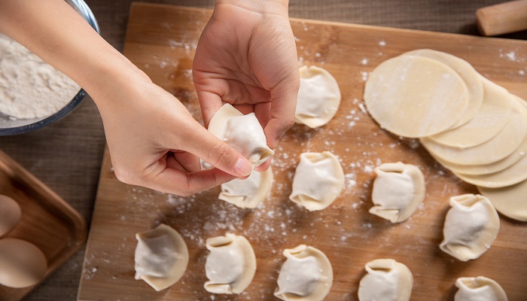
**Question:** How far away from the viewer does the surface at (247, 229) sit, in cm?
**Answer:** 55.2 cm.

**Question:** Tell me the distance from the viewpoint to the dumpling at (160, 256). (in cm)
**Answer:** 53.5 cm.

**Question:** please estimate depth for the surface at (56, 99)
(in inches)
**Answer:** 20.7 in.

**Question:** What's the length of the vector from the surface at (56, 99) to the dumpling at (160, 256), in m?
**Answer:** 0.166 m.

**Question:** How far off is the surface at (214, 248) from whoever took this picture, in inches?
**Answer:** 21.0 in.

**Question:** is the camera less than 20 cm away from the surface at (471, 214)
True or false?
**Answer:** False.

